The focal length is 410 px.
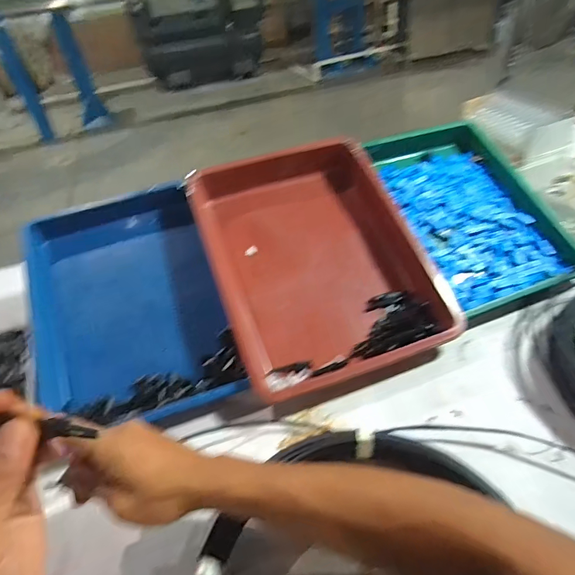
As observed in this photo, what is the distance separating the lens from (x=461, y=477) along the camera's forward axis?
1.193 ft

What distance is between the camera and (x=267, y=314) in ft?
1.730

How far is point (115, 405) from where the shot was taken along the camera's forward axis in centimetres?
47.0

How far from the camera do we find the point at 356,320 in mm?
530

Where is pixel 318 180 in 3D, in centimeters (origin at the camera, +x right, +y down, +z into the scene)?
(4.7, -16.0, 60.7)

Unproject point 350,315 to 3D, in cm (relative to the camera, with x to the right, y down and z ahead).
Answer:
(8.3, 3.7, 53.2)

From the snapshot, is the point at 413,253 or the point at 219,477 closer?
the point at 219,477

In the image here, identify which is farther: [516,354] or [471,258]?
[471,258]

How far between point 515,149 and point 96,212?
660 mm

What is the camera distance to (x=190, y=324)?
0.535 meters

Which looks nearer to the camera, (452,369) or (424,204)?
(452,369)

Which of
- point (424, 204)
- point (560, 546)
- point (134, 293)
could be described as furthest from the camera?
point (424, 204)

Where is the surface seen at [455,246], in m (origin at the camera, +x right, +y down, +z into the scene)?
(0.243, -0.059, 0.586)

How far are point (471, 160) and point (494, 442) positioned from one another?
462 millimetres

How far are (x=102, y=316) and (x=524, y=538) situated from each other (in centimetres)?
49.3

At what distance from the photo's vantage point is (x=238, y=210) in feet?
1.917

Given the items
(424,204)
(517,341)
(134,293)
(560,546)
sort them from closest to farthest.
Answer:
(560,546)
(517,341)
(134,293)
(424,204)

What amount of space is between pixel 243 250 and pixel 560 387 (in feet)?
1.343

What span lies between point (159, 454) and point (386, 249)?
1.311 feet

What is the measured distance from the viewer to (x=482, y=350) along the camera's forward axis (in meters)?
0.498

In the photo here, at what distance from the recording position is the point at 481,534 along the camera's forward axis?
260mm

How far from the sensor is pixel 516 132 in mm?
657

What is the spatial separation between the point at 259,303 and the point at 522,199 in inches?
17.39
